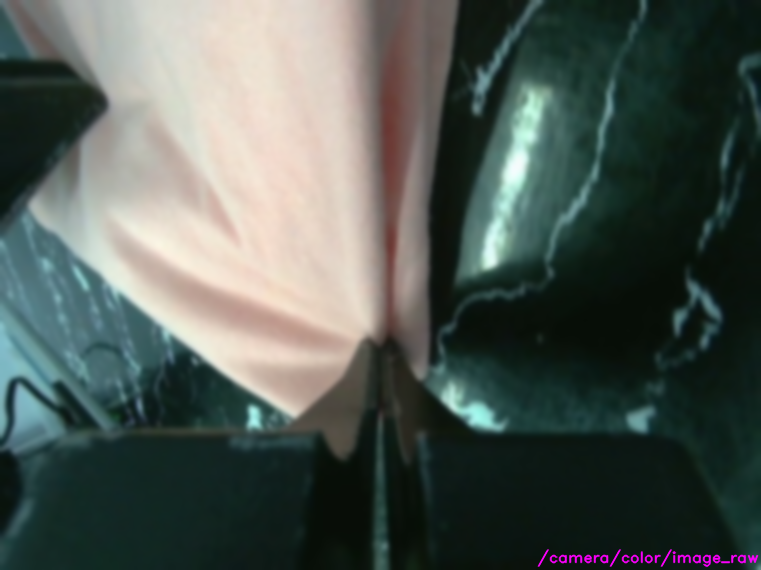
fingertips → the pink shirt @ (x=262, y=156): 7.4 centimeters
